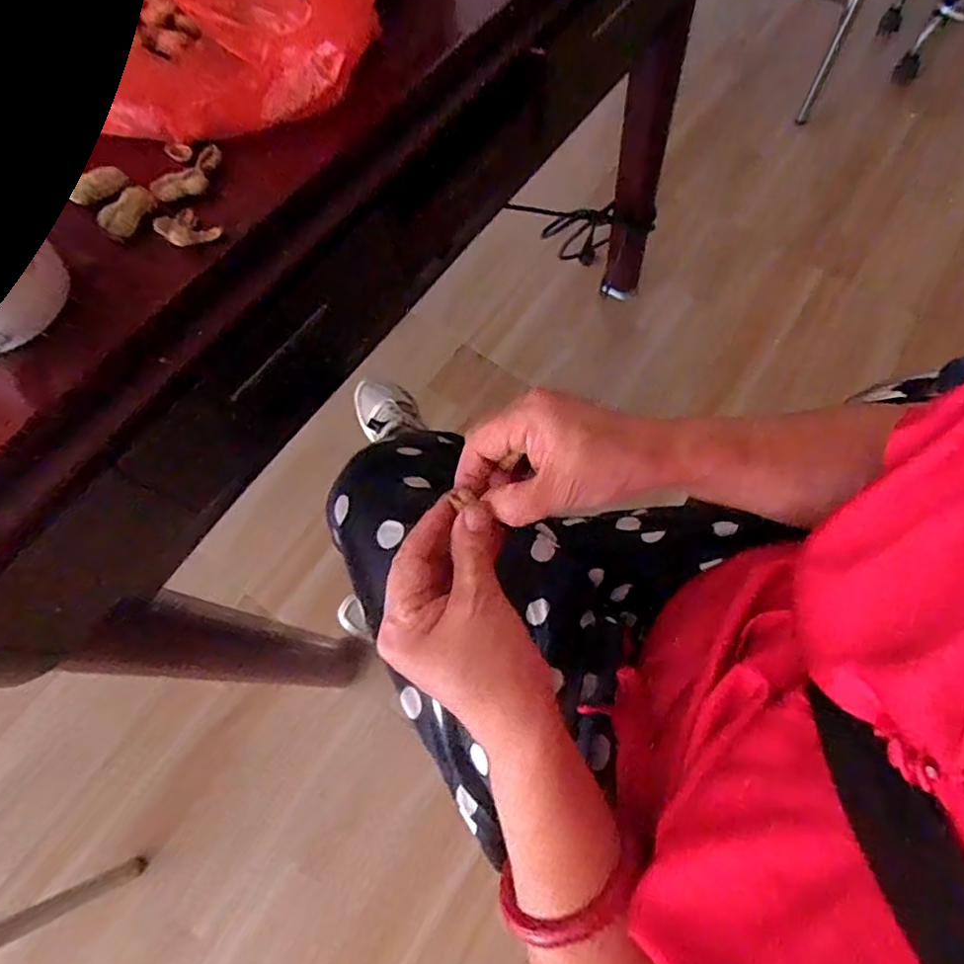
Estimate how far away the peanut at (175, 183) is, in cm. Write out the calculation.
Edge pixels: (151, 193), (208, 177)
True size ≈ 3.3 cm
Size in the image = √((208 − 151)² + (193 − 177)²) = 59 px
Focal length ≈ 600 px
Distance from the camera = focal length × true size ÷ size in the image = 600 × 3.3 ÷ 59 = 33.6 cm
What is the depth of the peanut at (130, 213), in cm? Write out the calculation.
Edge pixels: (106, 233), (149, 190)
True size ≈ 3.3 cm
Size in the image = √((149 − 106)² + (233 − 190)²) = 61 px
Distance from the camera = focal length × true size ÷ size in the image = 600 × 3.3 ÷ 61 = 32.5 cm
